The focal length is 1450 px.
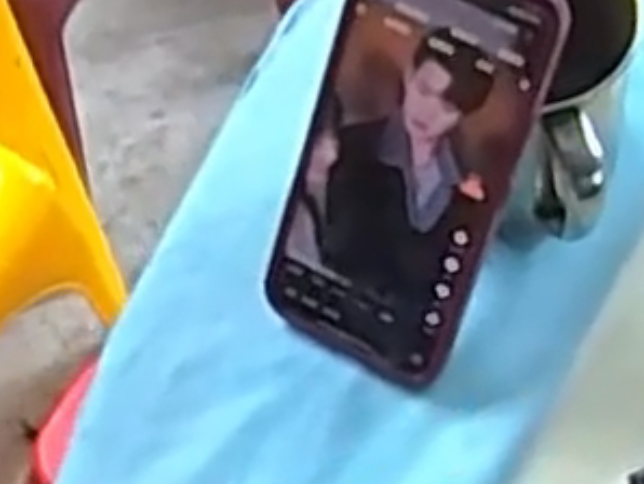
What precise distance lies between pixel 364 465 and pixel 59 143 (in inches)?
28.44

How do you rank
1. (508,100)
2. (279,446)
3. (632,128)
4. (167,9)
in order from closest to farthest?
1. (508,100)
2. (279,446)
3. (632,128)
4. (167,9)

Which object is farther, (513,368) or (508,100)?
(513,368)

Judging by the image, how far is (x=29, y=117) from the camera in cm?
119.6

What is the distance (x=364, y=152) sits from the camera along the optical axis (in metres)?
0.942

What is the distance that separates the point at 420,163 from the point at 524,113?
4.4 cm

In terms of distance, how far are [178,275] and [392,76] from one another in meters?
0.136

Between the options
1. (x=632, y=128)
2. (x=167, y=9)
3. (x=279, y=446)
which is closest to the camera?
(x=279, y=446)

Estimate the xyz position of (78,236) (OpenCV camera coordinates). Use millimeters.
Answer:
(-192, -5, 1180)

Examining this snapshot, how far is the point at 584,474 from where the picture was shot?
527mm

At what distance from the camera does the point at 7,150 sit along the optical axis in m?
1.198

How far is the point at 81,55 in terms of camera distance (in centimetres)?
178.3

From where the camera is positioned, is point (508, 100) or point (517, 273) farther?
point (517, 273)

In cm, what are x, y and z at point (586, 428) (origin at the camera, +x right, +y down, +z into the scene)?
(9.8, 6.9, 53.5)

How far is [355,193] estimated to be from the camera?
94.6cm

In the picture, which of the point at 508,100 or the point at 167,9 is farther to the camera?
the point at 167,9

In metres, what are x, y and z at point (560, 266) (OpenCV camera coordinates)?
(0.095, 0.010, 0.576)

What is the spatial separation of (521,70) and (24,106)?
2.506 feet

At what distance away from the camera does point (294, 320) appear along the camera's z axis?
1.857 feet

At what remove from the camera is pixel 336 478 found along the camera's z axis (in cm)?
53.4

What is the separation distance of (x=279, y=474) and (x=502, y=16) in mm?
185

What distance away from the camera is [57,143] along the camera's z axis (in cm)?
119.7

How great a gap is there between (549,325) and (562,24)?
0.133 meters
